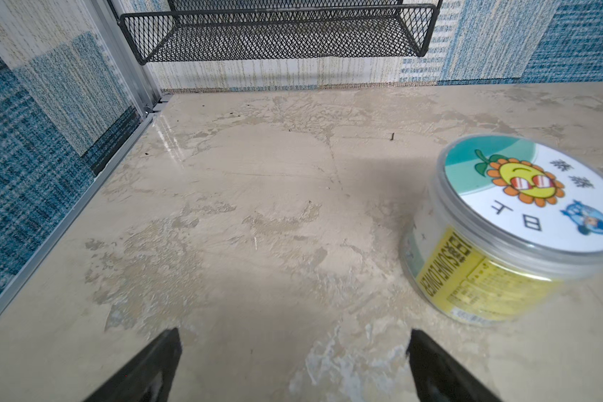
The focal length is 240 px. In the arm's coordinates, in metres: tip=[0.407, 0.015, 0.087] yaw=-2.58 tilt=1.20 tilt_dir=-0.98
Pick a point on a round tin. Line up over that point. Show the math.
Round tin: pixel (521, 228)
Going straight down, the gripper lands at: (299, 357)
Error right in the picture ~ 0.102 m
Error up in the picture ~ 0.031 m
Picture right, in the arm's axes = (cos(yaw), sin(yaw)) = (cos(-2.58), sin(-2.58)) = (-0.846, -0.533)
Picture up, in the arm's axes = (-sin(yaw), cos(yaw)) = (0.533, -0.846)
Move = error right * picture right + error up * picture up = 0.102 * (-0.846, -0.533) + 0.031 * (0.533, -0.846) = (-0.070, -0.081) m
New position = tip + move = (0.407, 0.015) + (-0.070, -0.081) = (0.337, -0.066) m
Distance to move = sqrt((-0.070)**2 + (-0.081)**2) = 0.107 m
Lined up already (within 0.02 m)? 0.107 >= 0.02, so no
